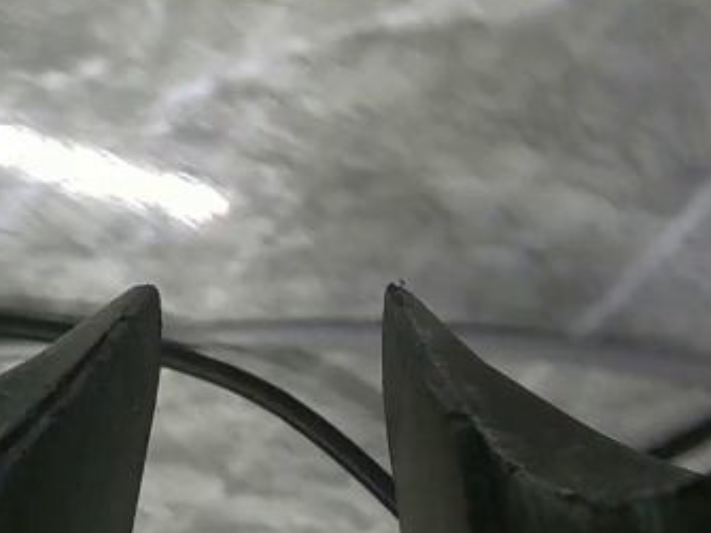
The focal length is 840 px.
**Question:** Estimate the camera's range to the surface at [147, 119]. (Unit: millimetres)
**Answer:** Close to 199 millimetres.

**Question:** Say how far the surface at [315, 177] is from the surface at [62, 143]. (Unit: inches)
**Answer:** They're about 2.5 inches apart.

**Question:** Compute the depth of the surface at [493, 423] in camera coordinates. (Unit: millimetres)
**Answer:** Approximately 89 millimetres.

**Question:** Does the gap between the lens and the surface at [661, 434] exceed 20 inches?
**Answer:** no

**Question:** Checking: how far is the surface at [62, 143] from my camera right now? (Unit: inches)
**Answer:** Looks like 8.0 inches.

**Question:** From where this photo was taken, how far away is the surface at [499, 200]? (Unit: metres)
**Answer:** 0.200 metres from the camera.

